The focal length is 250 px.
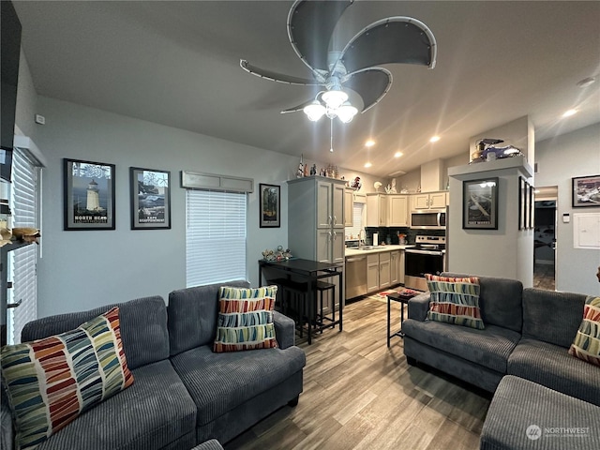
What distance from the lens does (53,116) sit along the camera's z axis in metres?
2.29

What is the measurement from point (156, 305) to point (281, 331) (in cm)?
98

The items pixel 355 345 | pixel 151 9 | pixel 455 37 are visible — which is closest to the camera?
pixel 151 9

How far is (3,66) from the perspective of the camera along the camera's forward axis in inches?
48.9

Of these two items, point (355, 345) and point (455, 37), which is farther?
point (355, 345)

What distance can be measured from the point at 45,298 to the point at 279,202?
2.92m

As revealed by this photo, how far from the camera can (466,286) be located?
241 cm

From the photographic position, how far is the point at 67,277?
2373 millimetres

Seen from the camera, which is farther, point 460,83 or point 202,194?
point 202,194

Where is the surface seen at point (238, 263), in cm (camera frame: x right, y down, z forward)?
(-92, 58, 371)

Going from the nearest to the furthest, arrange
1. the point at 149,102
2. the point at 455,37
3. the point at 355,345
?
the point at 455,37
the point at 149,102
the point at 355,345

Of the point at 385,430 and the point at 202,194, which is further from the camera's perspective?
the point at 202,194

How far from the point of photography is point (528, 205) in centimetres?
353

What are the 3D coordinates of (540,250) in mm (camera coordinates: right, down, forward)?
(7983, 856, 8219)

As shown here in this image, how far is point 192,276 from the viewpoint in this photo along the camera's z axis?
10.8 feet

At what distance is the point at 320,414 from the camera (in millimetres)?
1897

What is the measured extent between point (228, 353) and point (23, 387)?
1069mm

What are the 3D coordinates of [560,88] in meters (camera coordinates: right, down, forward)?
(3.24, -1.70, 3.09)

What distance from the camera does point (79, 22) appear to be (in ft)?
5.28

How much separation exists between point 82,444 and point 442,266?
5.38m

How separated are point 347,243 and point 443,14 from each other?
4198mm

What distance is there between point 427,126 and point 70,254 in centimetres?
471

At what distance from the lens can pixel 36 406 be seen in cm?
114
